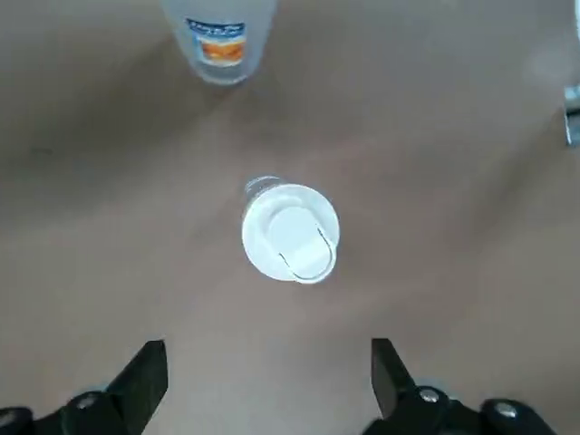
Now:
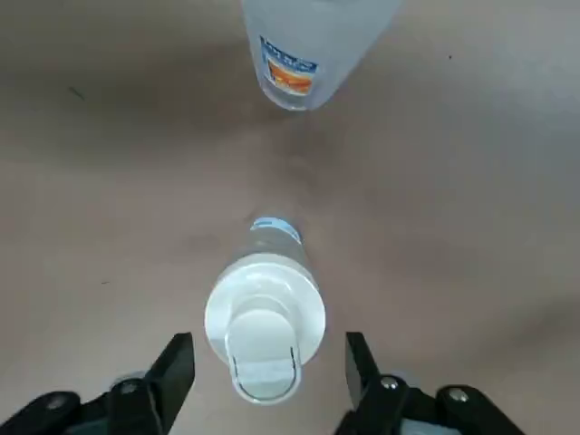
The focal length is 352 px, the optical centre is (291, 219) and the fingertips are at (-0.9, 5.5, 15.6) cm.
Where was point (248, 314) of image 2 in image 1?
[276, 216]
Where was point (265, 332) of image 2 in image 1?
[294, 224]
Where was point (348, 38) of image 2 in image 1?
out of view
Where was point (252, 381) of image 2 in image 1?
[301, 266]
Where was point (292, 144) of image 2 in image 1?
[247, 113]
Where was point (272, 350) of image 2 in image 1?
[304, 235]
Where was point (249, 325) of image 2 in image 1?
[280, 224]
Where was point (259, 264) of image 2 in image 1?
[266, 192]
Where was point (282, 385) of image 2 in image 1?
[323, 261]
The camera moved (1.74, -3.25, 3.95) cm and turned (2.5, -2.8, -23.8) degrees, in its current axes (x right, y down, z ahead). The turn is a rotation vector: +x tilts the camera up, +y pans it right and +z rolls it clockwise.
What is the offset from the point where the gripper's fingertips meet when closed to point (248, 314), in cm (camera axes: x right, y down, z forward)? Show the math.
Same point in image 1: (276, 216)
Lens distortion: small
With the camera's turn undone = (276, 216) rotated by (-2.5, 2.8, 23.8) degrees = (292, 229)
Shift in y = 229 − 314 = -85 px
Pixels from centre = 229 − 219 = 10 px
Depth = (focal length × move down − pixels from centre × move ahead) / shift = (352 × (-3.25) − 10 × 3.95) / (-85) = (-1144 − 39.5) / (-85) = -1183.5 / (-85) = 13.9 cm
Right of the camera = (x − centre x) × depth / focal length = (248 − 291) × 13.9 / 352 = -1.7 cm
Down from the camera = (y − centre y) × depth / focal length = (314 − 219) × 13.9 / 352 = 3.8 cm
From the fingertips = (right, down, depth) − fingertips = (-1.7, 3.8, 13.9) − (-0.9, 5.5, 15.6) = (-0.8, -1.7, -1.7) cm
If I closed now, would that point be between the fingertips? no
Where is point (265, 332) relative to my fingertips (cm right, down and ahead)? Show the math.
Same point in image 1: (294, 224)
Lens distortion: small
With the camera's turn undone = (294, 224) rotated by (-2.5, 2.8, 23.8) degrees = (305, 243)
Shift in y = 243 − 332 = -89 px
Pixels from centre = 243 − 219 = 24 px
Depth = (focal length × move down − pixels from centre × move ahead) / shift = (352 × (-3.25) − 24 × 3.95) / (-89) = (-1144 − 94.8) / (-89) = -1238.8 / (-89) = 13.9 cm
Right of the camera = (x − centre x) × depth / focal length = (265 − 291) × 13.9 / 352 = -1.0 cm
Down from the camera = (y − centre y) × depth / focal length = (332 − 219) × 13.9 / 352 = 4.5 cm
From the fingertips = (right, down, depth) − fingertips = (-1.0, 4.5, 13.9) − (-0.9, 5.5, 15.6) = (-0.1, -1.0, -1.7) cm
If I closed now, would that point be between the fingertips? maybe
